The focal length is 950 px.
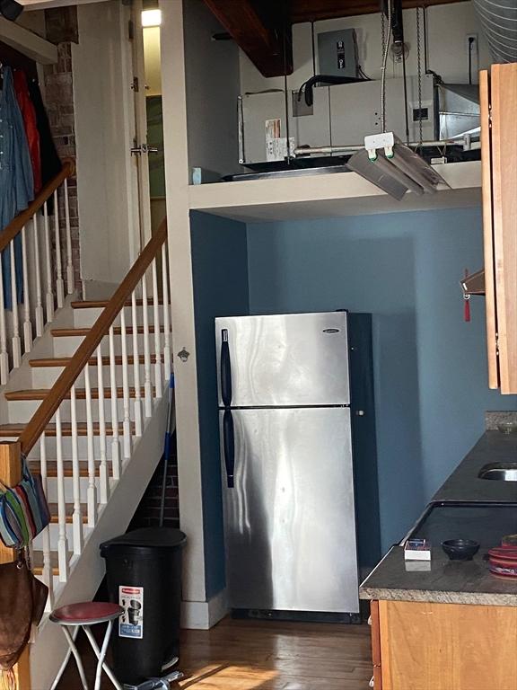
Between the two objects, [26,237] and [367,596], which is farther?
[26,237]

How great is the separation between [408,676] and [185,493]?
9.93 ft

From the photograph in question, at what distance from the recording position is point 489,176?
1912 millimetres

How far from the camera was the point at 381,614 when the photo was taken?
89.0 inches

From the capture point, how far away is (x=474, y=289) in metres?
3.33

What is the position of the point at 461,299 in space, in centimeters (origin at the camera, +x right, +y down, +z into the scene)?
(120, -27, 559)

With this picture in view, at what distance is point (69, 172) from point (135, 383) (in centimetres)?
172

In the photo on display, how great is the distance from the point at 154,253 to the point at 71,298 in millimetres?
1061

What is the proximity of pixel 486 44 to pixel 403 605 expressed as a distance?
4.02 meters

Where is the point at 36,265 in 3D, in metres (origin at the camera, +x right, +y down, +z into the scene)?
(-1.31, -0.47, 5.59)

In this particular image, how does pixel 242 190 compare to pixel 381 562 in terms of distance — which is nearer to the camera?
pixel 381 562

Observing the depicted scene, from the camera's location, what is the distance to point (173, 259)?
519 cm

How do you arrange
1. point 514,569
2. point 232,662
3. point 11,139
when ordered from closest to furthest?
point 514,569
point 232,662
point 11,139

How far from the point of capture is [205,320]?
17.4 feet

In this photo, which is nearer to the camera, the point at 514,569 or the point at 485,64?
the point at 514,569

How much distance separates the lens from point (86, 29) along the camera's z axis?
623 cm

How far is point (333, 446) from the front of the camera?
5.10 m

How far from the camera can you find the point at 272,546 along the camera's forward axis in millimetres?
5207

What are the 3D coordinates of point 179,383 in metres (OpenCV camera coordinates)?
(-0.44, 0.21, 5.19)

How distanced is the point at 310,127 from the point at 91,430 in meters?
2.22

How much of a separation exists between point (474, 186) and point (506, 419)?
4.61ft

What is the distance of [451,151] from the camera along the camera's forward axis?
4.87 metres

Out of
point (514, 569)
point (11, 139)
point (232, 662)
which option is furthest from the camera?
point (11, 139)
